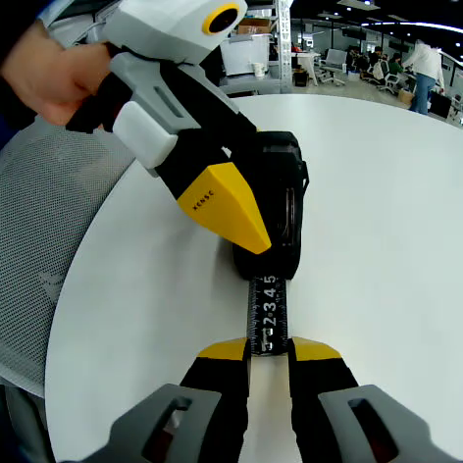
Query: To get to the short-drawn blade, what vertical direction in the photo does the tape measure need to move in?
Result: Down
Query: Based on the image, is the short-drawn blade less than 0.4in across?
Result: No
